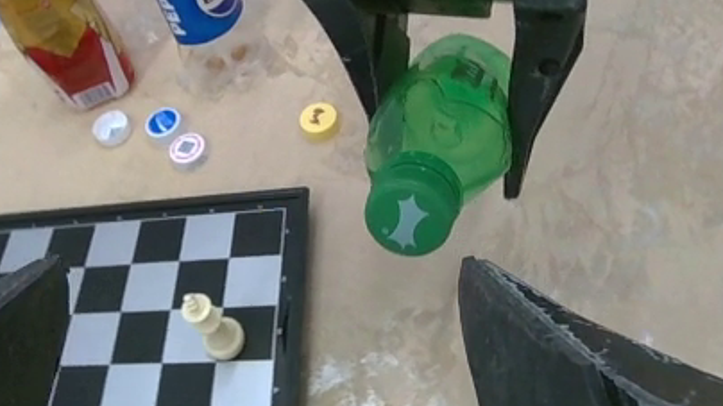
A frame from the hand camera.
Should a helper move the yellow cap seen at (317, 120) left or right, as seen here, to put it in line with the gripper?
Left
I'm trying to figure out the layout here. Is the green bottle on the left or the right of the yellow cap seen at (317, 120) in the photo?
Right
In the direction the gripper is pointing, would moving 15 cm leave the fingertips short of the green bottle? (Y/N)
N
